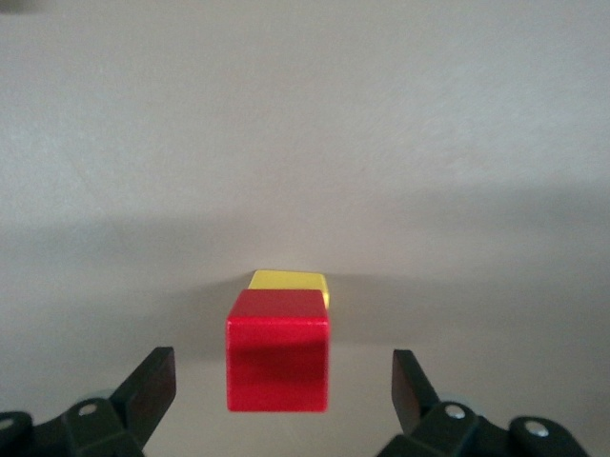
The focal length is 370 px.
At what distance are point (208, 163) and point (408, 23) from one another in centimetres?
17.2

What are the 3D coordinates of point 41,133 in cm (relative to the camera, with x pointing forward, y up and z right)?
(26.1, 7.1, -19.0)

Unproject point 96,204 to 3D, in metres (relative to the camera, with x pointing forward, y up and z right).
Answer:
(0.269, 0.021, -0.155)

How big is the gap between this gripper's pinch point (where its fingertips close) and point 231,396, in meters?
0.039

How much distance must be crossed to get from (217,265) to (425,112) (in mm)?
188

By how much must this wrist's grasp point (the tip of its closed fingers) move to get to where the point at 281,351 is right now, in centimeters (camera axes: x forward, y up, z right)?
(1.8, 0.3, -0.3)

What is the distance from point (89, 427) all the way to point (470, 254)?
25.9 centimetres

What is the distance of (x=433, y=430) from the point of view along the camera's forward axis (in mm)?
96

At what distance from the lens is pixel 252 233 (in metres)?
0.274

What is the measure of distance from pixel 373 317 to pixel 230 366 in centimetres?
13.5

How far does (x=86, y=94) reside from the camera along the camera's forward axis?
0.258m

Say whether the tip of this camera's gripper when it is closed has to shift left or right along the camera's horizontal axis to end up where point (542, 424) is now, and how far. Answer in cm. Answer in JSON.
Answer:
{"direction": "right", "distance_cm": 7.2}

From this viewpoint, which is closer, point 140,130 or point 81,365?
point 140,130

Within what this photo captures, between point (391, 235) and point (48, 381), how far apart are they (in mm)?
289

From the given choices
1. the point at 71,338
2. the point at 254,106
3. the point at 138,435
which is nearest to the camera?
the point at 138,435

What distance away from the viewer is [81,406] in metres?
0.104

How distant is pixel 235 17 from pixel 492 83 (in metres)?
0.186

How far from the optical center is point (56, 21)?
25.1 centimetres

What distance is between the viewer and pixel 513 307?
28.5 cm

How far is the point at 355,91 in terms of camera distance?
0.858 ft

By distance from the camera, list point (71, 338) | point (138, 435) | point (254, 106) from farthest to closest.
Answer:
point (71, 338)
point (254, 106)
point (138, 435)

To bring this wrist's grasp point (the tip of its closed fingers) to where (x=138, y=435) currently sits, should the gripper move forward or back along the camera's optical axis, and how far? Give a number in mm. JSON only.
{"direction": "back", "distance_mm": 42}

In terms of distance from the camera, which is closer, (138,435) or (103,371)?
(138,435)

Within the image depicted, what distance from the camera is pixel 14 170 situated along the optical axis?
0.264m

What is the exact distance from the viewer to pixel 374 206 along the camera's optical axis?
0.895ft

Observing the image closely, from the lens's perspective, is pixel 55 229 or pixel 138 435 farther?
pixel 55 229

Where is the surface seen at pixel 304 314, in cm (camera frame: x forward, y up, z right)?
(18.7, -4.1, -0.2)
